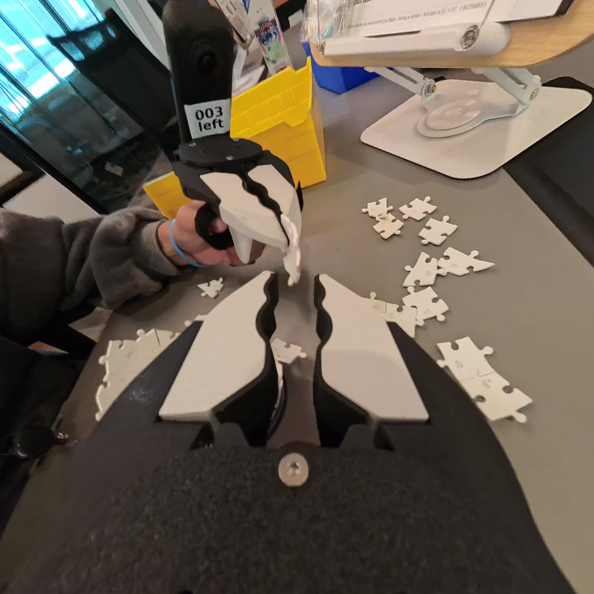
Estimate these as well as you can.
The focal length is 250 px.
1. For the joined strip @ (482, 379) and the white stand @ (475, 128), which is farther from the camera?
the white stand
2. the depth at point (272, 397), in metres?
~0.080 metres
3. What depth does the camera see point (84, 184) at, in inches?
~125.4 inches
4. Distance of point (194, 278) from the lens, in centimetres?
~37.8 centimetres
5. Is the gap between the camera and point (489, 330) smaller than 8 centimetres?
nope
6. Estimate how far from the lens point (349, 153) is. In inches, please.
~15.8 inches
